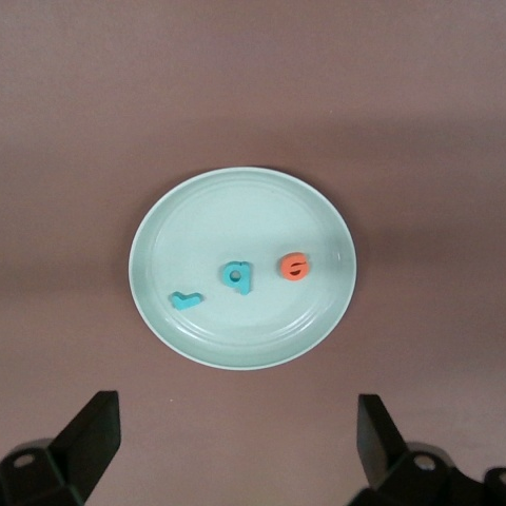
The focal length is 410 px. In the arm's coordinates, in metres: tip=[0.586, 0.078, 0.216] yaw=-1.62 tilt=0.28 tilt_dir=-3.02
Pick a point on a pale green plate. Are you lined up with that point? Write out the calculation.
Pale green plate: at (251, 215)
Going straight down, the gripper lands at: (242, 229)
Offset right in the picture ≈ 0.008 m
Offset up in the picture ≈ 0.012 m
Picture right, in the arm's axes = (cos(yaw), sin(yaw)) = (cos(-1.62), sin(-1.62)) = (-0.049, -0.999)
Picture up, in the arm's axes = (-sin(yaw), cos(yaw)) = (0.999, -0.049)
Move = offset right × picture right + offset up × picture up = 0.008 × (-0.049, -0.999) + 0.012 × (0.999, -0.049) = (0.012, -0.009) m
New position = tip + move = (0.586, 0.078) + (0.012, -0.009) = (0.598, 0.069) m
Distance to move = √(0.012² + (-0.009)²) = 0.015 m
Lined up (within 0.02 m)? 0.015 < 0.02, so yes
